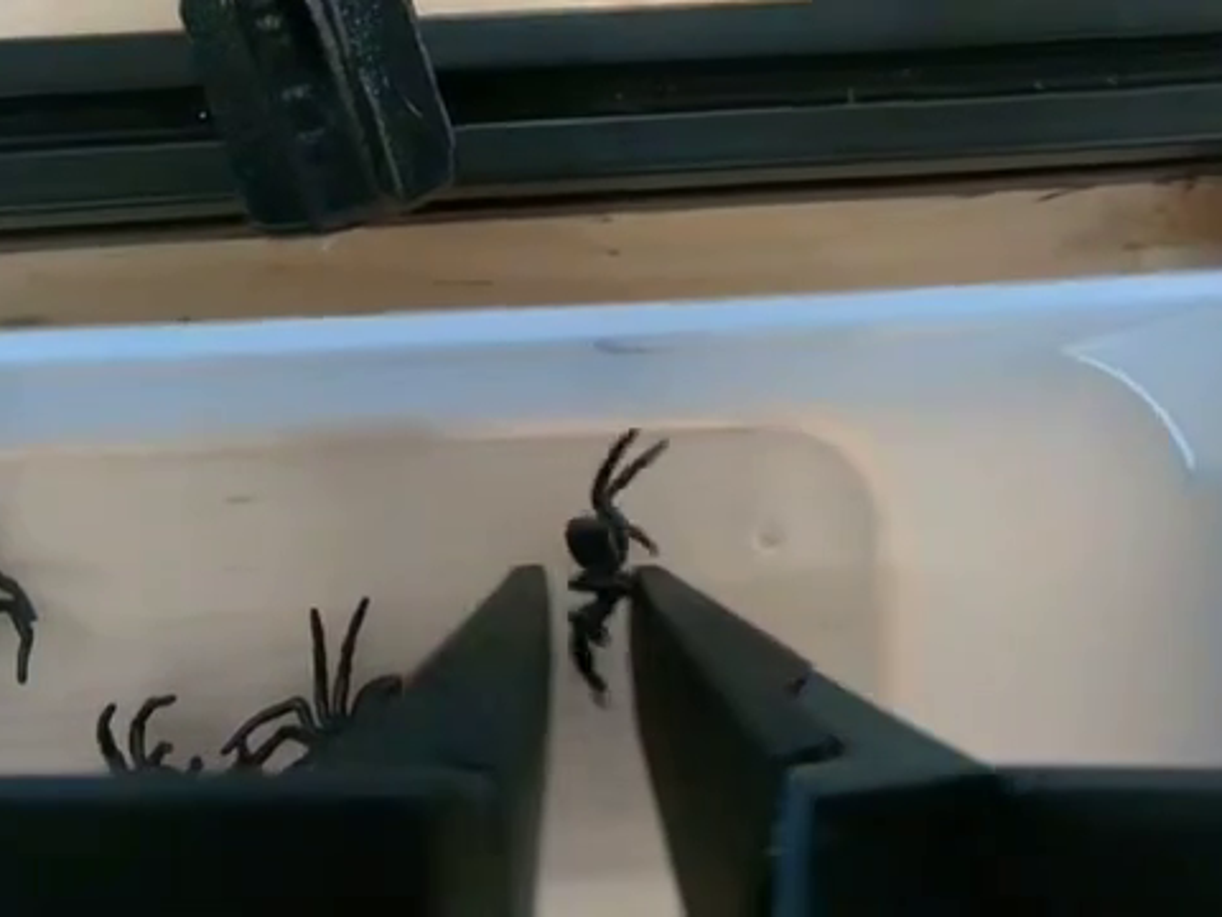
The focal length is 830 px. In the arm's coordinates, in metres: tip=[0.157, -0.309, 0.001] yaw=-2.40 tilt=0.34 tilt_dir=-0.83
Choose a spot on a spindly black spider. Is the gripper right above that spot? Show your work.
Spindly black spider: pixel (599, 554)
Going straight down, the gripper lands at: (599, 592)
Error right in the picture ~ 0.000 m
Error up in the picture ~ 0.006 m
Picture right, in the arm's axes = (cos(yaw), sin(yaw)) = (cos(-2.40), sin(-2.40)) = (-0.737, -0.675)
Picture up, in the arm's axes = (-sin(yaw), cos(yaw)) = (0.675, -0.737)
Move = error right * picture right + error up * picture up = 0.000 * (-0.737, -0.675) + 0.006 * (0.675, -0.737) = (0.004, -0.004) m
Target = tip + move = (0.157, -0.309) + (0.004, -0.004) = (0.161, -0.313) m
Distance to move = sqrt(0.004**2 + (-0.004)**2) = 0.006 m
Lined up (within 0.02 m)? 0.006 < 0.02, so yes
